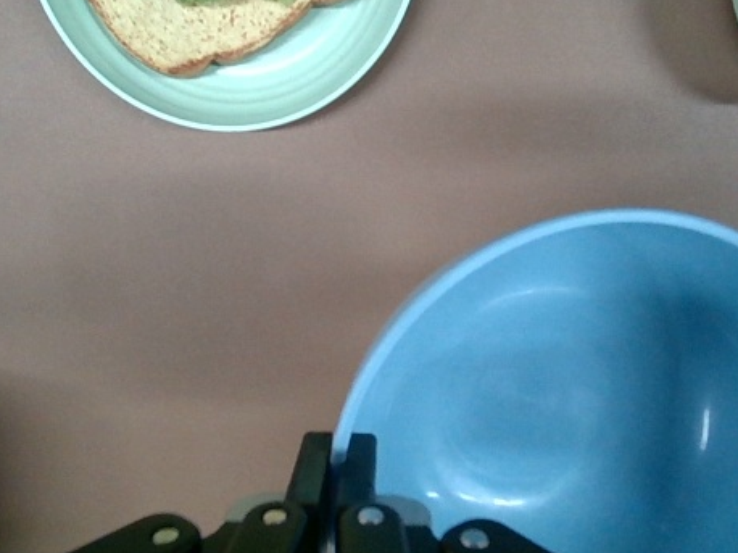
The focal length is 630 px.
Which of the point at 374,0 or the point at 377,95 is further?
the point at 377,95

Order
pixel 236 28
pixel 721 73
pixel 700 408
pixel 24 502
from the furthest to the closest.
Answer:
1. pixel 24 502
2. pixel 721 73
3. pixel 236 28
4. pixel 700 408

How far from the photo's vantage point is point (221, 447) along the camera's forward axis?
1.352ft

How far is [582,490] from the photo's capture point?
196mm

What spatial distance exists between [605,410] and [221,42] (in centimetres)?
25.3

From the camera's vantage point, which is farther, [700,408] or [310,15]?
[310,15]

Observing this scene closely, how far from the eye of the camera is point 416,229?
0.368 m

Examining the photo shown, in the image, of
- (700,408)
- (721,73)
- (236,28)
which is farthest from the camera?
(721,73)

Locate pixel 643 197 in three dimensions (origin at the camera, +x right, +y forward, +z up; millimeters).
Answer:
(160, 360, 46)

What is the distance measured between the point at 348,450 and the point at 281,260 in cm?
23.5

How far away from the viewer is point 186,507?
1.398 ft

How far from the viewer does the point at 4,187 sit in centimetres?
36.5

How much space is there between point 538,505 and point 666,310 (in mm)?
74

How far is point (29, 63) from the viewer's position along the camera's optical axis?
0.344m

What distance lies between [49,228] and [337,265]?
6.82 inches

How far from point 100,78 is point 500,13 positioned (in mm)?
214

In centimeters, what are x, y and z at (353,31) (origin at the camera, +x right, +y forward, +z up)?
(-0.8, 32.7, 13.0)

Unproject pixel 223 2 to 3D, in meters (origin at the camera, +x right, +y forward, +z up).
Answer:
(-0.074, 0.310, 0.138)

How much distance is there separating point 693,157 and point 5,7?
0.393 m

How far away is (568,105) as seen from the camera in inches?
13.60

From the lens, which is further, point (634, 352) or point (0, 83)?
point (0, 83)

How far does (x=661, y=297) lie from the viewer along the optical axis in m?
0.171

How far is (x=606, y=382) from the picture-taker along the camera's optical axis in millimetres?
189
